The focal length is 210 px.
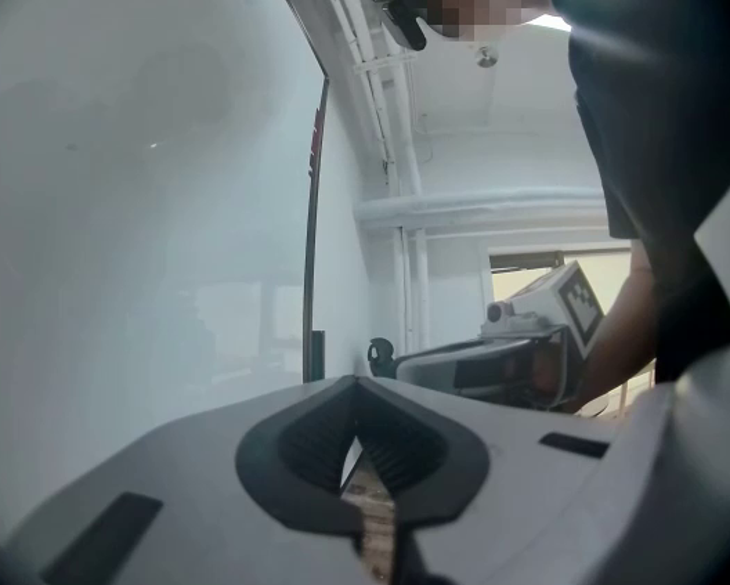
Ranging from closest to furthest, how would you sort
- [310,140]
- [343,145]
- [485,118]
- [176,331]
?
[176,331]
[310,140]
[343,145]
[485,118]

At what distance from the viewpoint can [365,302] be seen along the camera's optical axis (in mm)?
1947

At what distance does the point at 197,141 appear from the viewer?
0.11 m

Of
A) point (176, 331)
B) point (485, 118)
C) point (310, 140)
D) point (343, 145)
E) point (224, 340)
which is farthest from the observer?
point (485, 118)

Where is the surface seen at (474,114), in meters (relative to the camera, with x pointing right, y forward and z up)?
(1.350, 1.834, 2.096)

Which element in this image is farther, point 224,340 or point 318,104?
point 318,104

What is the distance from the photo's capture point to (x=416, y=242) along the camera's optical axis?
201.2 cm

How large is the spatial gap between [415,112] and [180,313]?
9.277 ft

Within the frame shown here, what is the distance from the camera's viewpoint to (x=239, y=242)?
0.17m

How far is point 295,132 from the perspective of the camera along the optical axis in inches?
9.85

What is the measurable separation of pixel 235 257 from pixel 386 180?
2299mm

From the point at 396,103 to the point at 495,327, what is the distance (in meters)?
2.18

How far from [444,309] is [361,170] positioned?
1662 mm

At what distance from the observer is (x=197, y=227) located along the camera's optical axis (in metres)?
0.12

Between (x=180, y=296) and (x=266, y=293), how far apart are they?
9.4cm

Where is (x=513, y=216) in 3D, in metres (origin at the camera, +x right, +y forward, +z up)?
(1.352, 1.598, 0.662)

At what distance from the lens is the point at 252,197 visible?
0.18m

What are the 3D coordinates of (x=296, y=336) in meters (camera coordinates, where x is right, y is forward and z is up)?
(-0.086, 0.255, -0.057)

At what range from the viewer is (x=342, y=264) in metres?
1.43

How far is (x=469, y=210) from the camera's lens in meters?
1.59

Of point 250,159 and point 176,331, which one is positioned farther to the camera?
point 250,159

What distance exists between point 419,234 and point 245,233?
2.01 m
